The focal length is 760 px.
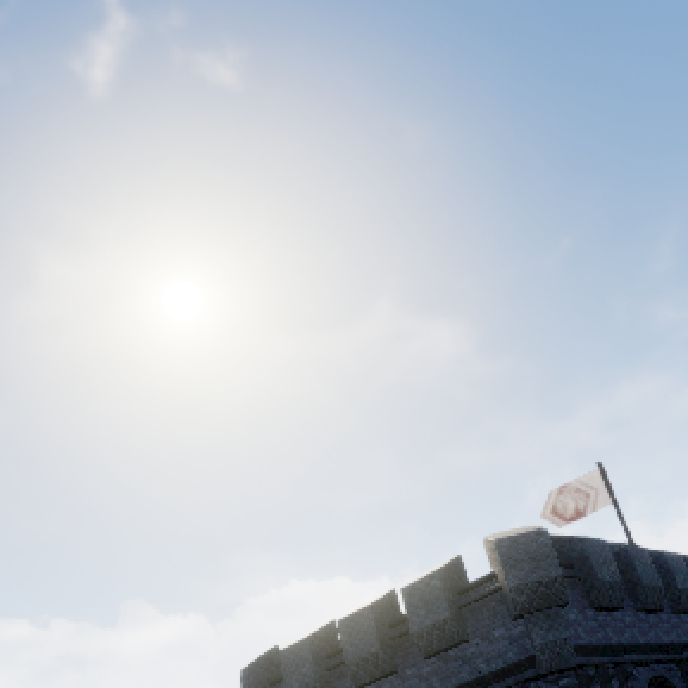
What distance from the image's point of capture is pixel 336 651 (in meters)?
21.8

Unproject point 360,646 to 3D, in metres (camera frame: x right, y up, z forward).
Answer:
(0.58, -8.24, 20.45)

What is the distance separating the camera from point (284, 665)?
22.3 meters

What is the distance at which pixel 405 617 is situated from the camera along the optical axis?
20.3 metres

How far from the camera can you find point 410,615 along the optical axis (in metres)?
19.5

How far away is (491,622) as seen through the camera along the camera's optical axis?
1834cm

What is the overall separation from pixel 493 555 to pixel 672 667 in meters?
7.72

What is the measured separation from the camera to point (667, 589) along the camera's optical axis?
22.4 m

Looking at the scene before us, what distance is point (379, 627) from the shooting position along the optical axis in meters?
20.4

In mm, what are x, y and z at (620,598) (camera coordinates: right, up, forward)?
(7396, -6819, 19536)

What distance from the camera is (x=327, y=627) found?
2264cm

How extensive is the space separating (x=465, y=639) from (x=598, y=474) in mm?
11213

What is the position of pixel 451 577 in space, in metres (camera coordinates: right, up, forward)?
(2.89, -6.14, 19.51)

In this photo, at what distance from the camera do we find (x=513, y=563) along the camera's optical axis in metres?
17.9
